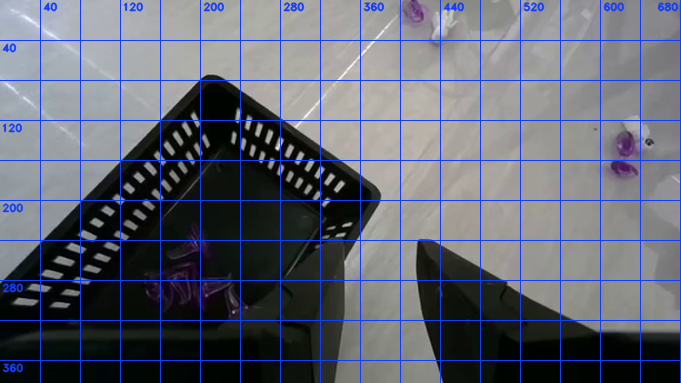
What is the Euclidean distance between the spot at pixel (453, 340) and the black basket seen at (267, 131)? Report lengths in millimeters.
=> About 154 millimetres.
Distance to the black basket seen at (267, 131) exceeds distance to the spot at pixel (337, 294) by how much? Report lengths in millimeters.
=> About 121 millimetres.
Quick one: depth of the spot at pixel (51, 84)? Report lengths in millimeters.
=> About 221 millimetres.
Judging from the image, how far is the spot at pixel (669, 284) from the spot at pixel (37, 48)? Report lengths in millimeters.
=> About 498 millimetres.
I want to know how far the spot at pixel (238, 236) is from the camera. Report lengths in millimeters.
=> About 223 millimetres.
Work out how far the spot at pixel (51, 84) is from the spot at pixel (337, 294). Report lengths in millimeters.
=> About 239 millimetres.
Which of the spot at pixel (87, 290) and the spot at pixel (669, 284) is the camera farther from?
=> The spot at pixel (669, 284).
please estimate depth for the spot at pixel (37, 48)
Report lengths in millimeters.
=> About 225 millimetres.
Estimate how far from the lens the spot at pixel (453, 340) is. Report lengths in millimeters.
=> About 78 millimetres.
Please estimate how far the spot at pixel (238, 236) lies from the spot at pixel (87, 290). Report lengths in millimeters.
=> About 80 millimetres.
